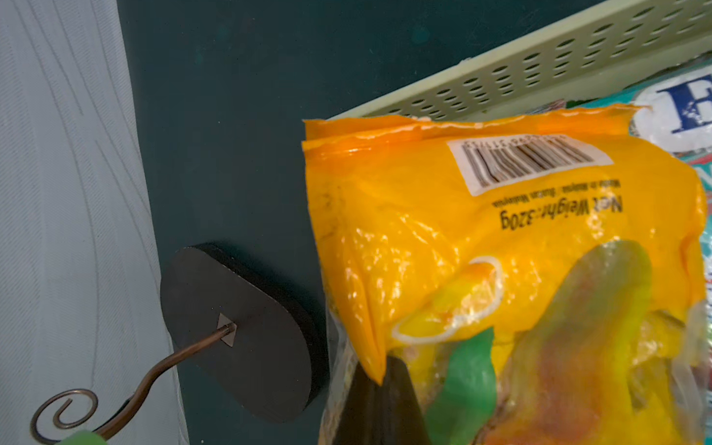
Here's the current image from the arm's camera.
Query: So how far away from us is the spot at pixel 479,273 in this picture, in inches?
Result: Approx. 3 in.
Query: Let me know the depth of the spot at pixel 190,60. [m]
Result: Approx. 0.35 m.
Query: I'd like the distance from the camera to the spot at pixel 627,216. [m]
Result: Approx. 0.09 m.
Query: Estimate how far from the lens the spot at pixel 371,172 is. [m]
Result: Approx. 0.09 m.
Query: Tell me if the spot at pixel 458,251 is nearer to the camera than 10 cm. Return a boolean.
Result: True
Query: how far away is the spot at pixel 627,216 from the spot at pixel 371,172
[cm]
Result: Approx. 8 cm.
